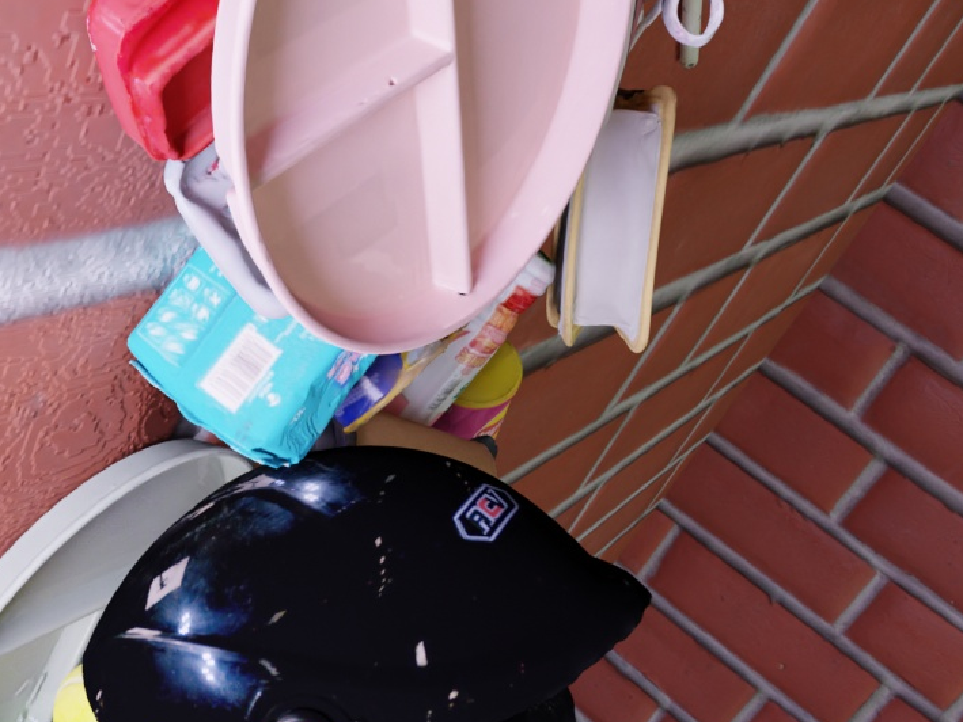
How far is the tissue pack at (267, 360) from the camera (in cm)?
55.8
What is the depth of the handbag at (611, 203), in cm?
83.0
